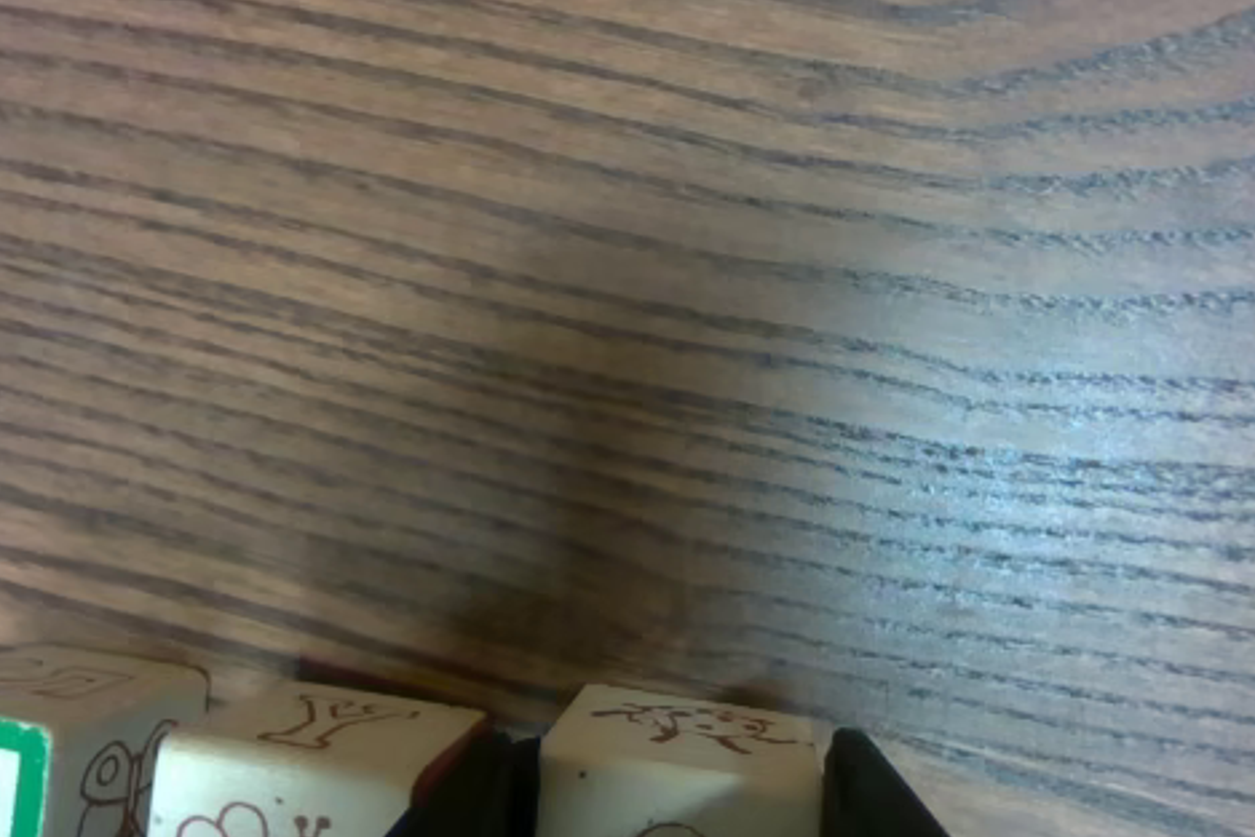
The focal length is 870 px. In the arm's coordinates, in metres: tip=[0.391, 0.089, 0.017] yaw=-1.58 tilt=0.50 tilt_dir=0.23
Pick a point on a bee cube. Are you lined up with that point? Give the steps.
Bee cube: at (681, 779)
Spot straight below the gripper: (636, 785)
Error right in the picture ≈ 0.005 m
Error up in the picture ≈ 0.004 m
Picture right, in the arm's axes = (cos(yaw), sin(yaw)) = (cos(-1.58), sin(-1.58)) = (-0.009, -1.000)
Picture up, in the arm's axes = (-sin(yaw), cos(yaw)) = (1.000, -0.009)
Move = error right × picture right + error up × picture up = 0.005 × (-0.009, -1.000) + 0.004 × (1.000, -0.009) = (0.004, -0.005) m
New position = tip + move = (0.391, 0.089) + (0.004, -0.005) = (0.395, 0.084) m
Distance to move = √(0.004² + (-0.005)²) = 0.006 m
Lined up (within 0.02 m)? 0.006 < 0.02, so yes
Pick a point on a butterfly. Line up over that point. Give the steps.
Butterfly: at (121, 768)
Spot straight below the gripper: (636, 785)
Error right in the picture ≈ -0.068 m
Error up in the picture ≈ -0.004 m
Picture right, in the arm's axes = (cos(yaw), sin(yaw)) = (cos(-1.58), sin(-1.58)) = (-0.009, -1.000)
Picture up, in the arm's axes = (-sin(yaw), cos(yaw)) = (1.000, -0.009)
Move = error right × picture right + error up × picture up = -0.068 × (-0.009, -1.000) + (-0.004) × (1.000, -0.009) = (-0.003, 0.068) m
New position = tip + move = (0.391, 0.089) + (-0.003, 0.068) = (0.388, 0.157) m
Distance to move = √((-0.003)² + 0.068²) = 0.068 m
Lined up already (within 0.02 m)? 0.068 ≥ 0.02, so no
